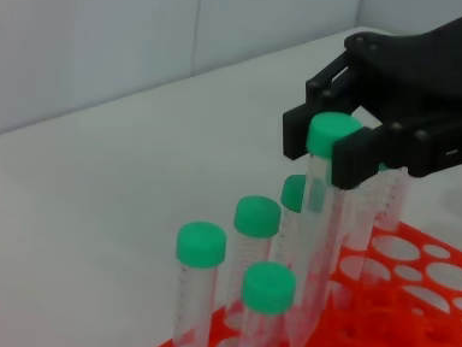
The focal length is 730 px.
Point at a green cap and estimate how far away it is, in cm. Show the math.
Pixel: (270, 282)
Opposite edges: (243, 288), (295, 288)
Apparent size = 295 − 243 = 52 px
Actual size ≈ 2.0 cm
Depth = focal length × actual size / apparent size = 730 × 2.0 / 52 = 28.1 cm
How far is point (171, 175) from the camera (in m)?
0.60
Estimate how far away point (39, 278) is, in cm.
45.9
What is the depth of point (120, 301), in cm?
45.0
